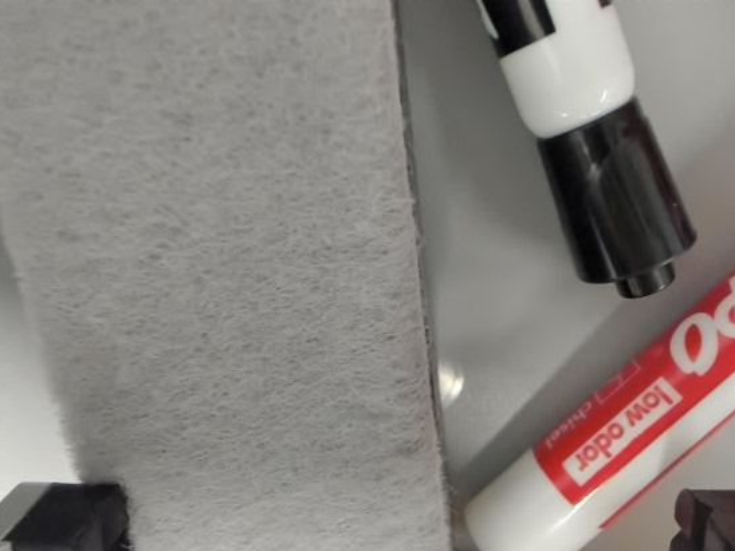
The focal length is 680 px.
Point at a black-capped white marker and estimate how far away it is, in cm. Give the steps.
Location: (593, 122)
Edge pixels: (541, 156), (647, 118)
Apparent size = sqrt((647 - 541)^2 + (156 - 118)^2) = 113 px
Actual size: about 1.6 cm
Distance = focal length * actual size / apparent size = 680 * 1.6 / 113 = 9.6 cm
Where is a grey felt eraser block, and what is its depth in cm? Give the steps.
Location: (224, 309)
Edge pixels: (43, 340), (423, 299)
Apparent size = sqrt((423 - 43)^2 + (340 - 299)^2) = 382 px
Actual size: about 5.0 cm
Distance = focal length * actual size / apparent size = 680 * 5.0 / 382 = 8.9 cm
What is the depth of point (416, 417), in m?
0.10
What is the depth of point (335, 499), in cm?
10.0
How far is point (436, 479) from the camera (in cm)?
10.0
